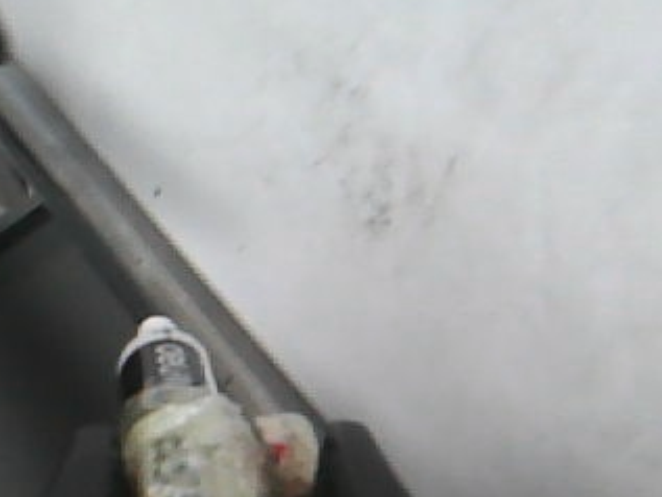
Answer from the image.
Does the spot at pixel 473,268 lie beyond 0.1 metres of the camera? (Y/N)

Y.

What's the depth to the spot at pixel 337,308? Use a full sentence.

The spot at pixel 337,308 appears at a camera distance of 27.1 centimetres.

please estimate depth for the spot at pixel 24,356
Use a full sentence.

The spot at pixel 24,356 sits 131.0 centimetres from the camera.

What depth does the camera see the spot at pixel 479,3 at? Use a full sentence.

Seen from the camera, the spot at pixel 479,3 lies at a depth of 23.2 centimetres.

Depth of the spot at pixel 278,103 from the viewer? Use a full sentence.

Relative to the camera, the spot at pixel 278,103 sits at a depth of 27.3 centimetres.

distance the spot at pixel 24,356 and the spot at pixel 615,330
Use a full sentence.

The straight-line distance between the spot at pixel 24,356 and the spot at pixel 615,330 is 118.7 centimetres.

